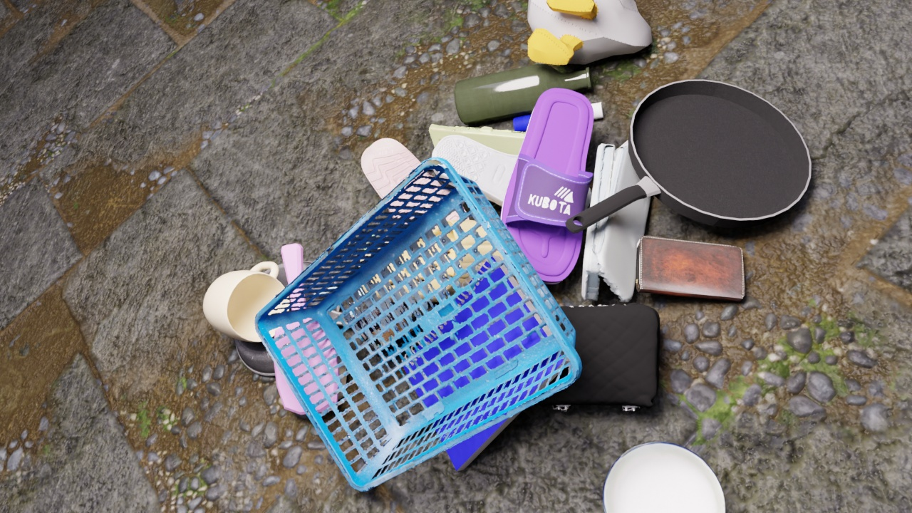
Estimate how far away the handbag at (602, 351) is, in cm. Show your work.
Edge pixels: (544, 400), (654, 399)
True size parallel to the image plane ≈ 13.0 cm
Size in pixels = √((654 − 544)² + (400 − 399)²) = 110 px
Focal length ≈ 650 px
Distance from the camera = focal length × true size / size in pixels = 650 × 13.0 / 110 = 76.8 cm
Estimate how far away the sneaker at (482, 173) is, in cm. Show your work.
Edge pixels: (432, 153), (510, 182)
True size parallel to the image plane ≈ 11.8 cm
Size in pixels = √((510 − 432)² + (182 − 153)²) = 83 px
Distance from the camera = focal length × true size / size in pixels = 650 × 11.8 / 83 = 92.4 cm
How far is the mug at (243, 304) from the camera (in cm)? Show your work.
Edge pixels: (207, 289), (283, 289)
True size parallel to the image plane ≈ 10.8 cm
Size in pixels = 283 − 207 = 76 px
Distance from the camera = focal length × true size / size in pixels = 650 × 10.8 / 76 = 92.4 cm
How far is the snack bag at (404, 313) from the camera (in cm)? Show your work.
Edge pixels: (349, 323), (452, 323)
True size parallel to the image plane ≈ 14.0 cm
Size in pixels = 452 − 349 = 103 px
Distance from the camera = focal length × true size / size in pixels = 650 × 14.0 / 103 = 88.3 cm
